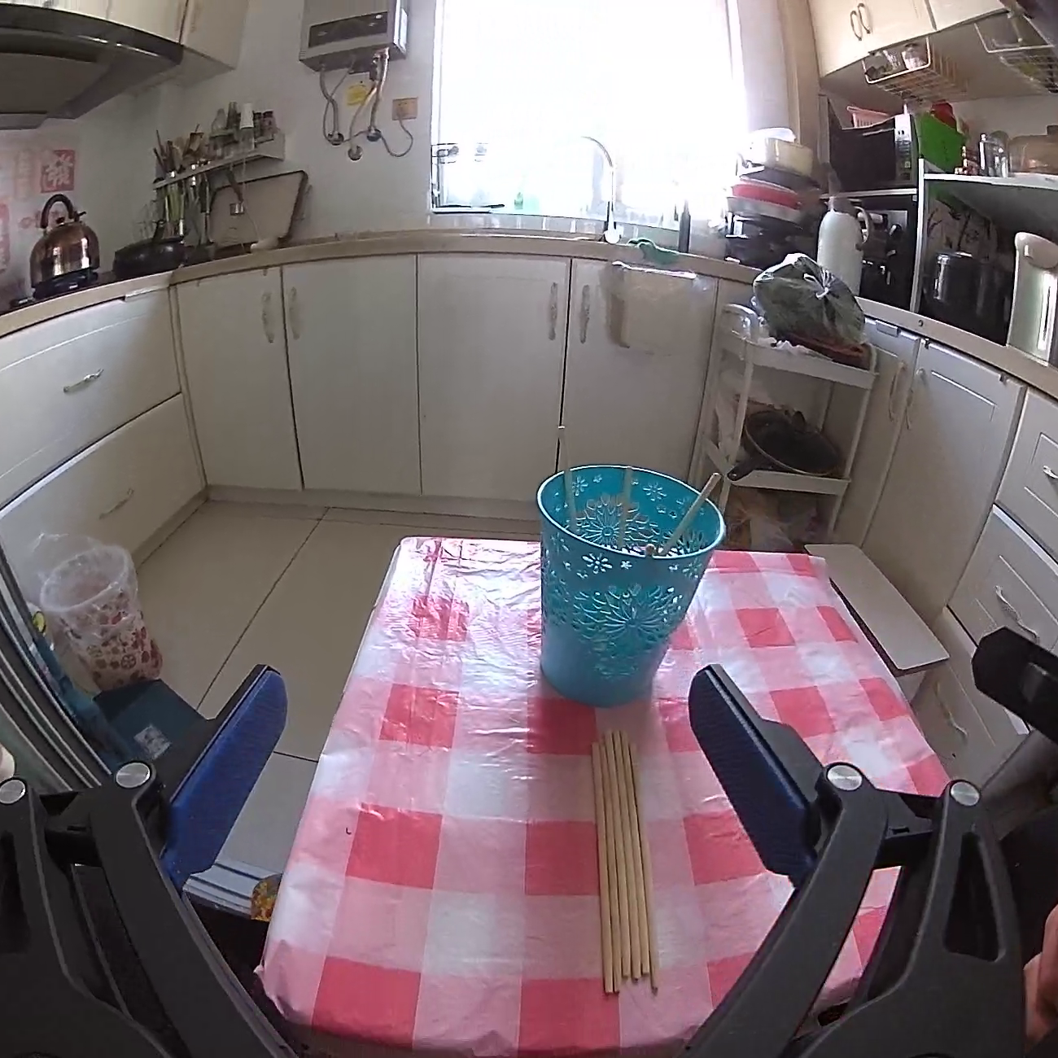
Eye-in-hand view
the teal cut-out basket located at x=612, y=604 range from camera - 32 centimeters.
